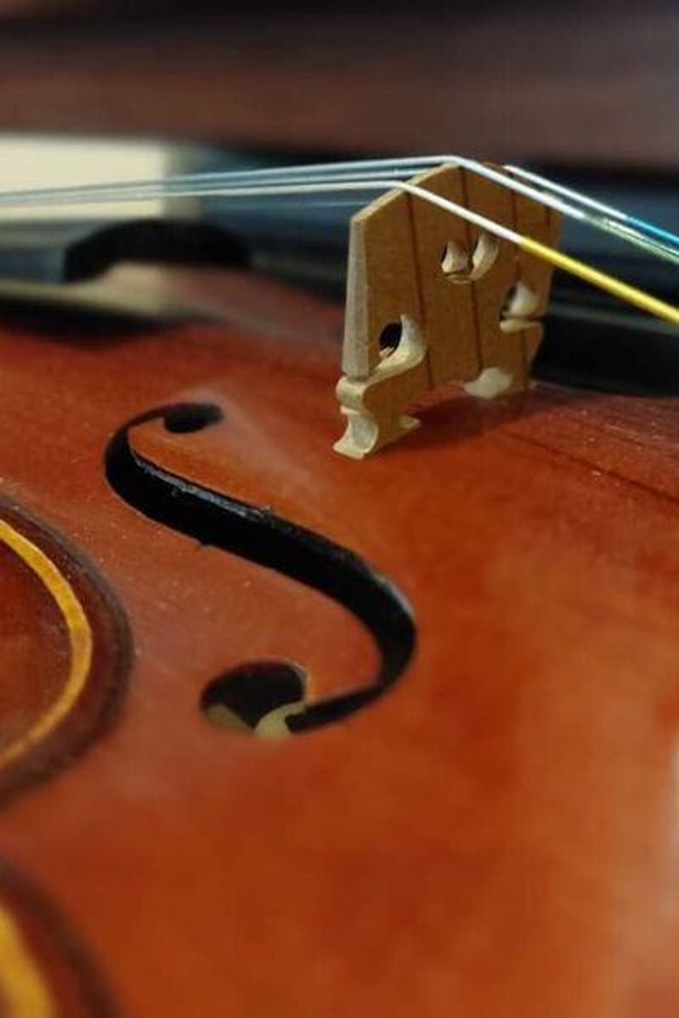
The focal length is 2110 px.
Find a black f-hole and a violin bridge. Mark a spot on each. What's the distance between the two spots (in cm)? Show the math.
Black f-hole: at (269, 550), depth: about 23.8 cm
Violin bridge: at (437, 302), depth: about 25.0 cm
Difference in the image plane: about 3.5 cm
Depth difference = 25.0 - 23.8 = 1.2 cm
Straight-line distance = sqrt(difference in the image plane^2 + depth difference^2) = sqrt(3.5^2 + 1.2^2) = 3.7 cm
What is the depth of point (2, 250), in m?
0.32
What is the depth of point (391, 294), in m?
0.24
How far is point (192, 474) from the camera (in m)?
0.25
